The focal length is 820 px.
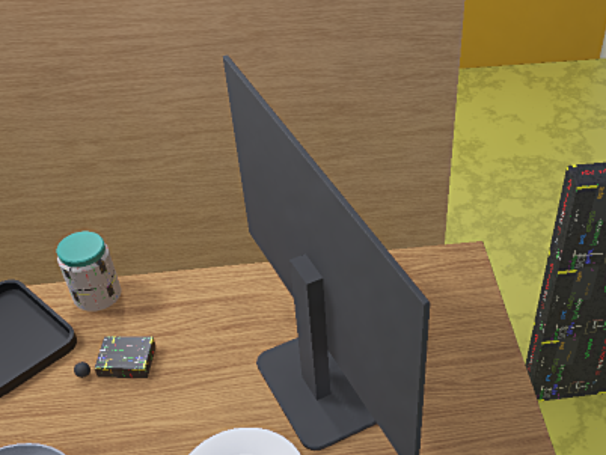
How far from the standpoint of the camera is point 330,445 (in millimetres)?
1261

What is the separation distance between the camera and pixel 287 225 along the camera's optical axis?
48.27 inches

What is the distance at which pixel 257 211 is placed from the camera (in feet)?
4.47

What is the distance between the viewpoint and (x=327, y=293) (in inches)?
45.40

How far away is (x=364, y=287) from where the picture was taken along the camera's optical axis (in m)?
1.00

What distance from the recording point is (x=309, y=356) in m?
1.26

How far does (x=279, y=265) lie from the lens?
4.426 feet

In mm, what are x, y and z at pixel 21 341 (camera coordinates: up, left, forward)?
(-197, 475, 1466)

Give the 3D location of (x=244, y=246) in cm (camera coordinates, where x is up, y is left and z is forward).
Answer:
(-4.7, 13.5, 199.7)

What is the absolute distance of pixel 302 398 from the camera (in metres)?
1.32

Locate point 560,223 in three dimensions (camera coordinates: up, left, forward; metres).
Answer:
(0.011, -0.633, 1.981)

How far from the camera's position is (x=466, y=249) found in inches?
61.82
